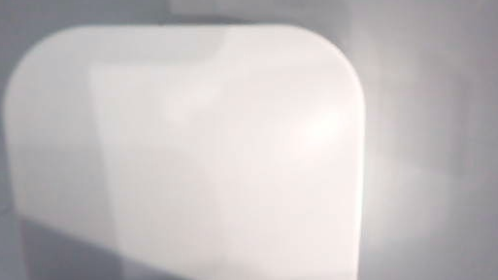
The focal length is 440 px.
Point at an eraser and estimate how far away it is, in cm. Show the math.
Position in the image: (186, 176)
Edge pixels: (14, 197), (361, 197)
Span in pixels = 361 - 14 = 347 px
Real span ≈ 6.6 cm
Depth = focal length * real span / span in pixels = 440 * 6.6 / 347 = 8.4 cm
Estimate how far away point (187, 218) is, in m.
0.09
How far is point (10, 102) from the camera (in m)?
0.08
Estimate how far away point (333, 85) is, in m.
0.08
